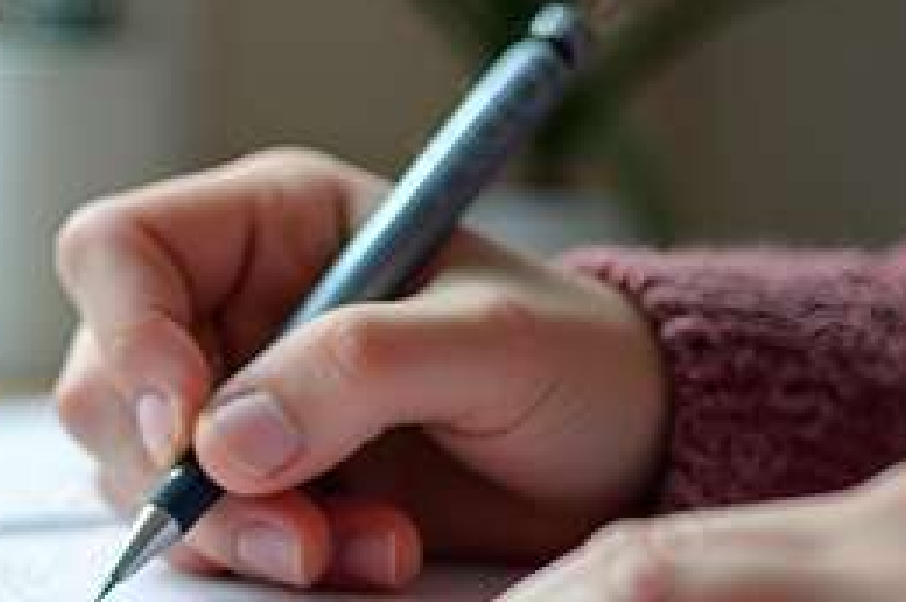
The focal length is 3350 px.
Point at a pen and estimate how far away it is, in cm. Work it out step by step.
Position in the image: (404, 229)
Opposite edges: (96, 600), (578, 12)
Size in pixels = √((578 - 96)² + (600 - 12)²) = 760 px
True size ≈ 15.0 cm
Distance from the camera = focal length · true size / size in pixels = 3350 · 15.0 / 760 = 66.1 cm
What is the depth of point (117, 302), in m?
0.67
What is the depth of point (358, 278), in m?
0.66
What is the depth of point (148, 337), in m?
0.66
